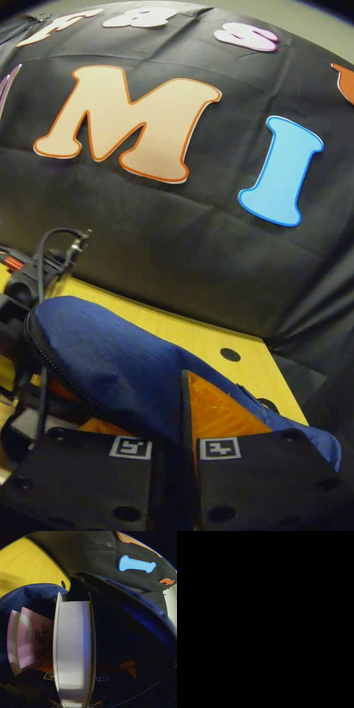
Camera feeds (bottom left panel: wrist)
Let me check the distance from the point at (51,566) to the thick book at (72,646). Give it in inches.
Looks like 14.6 in.
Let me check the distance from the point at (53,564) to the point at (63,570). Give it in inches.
Looks like 4.5 in.
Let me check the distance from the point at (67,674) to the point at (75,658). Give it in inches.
Looks like 0.8 in.
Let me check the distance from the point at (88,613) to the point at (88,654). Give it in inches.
Looks like 1.7 in.
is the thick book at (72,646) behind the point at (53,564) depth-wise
no
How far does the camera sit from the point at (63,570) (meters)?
Estimated at 0.365 m.
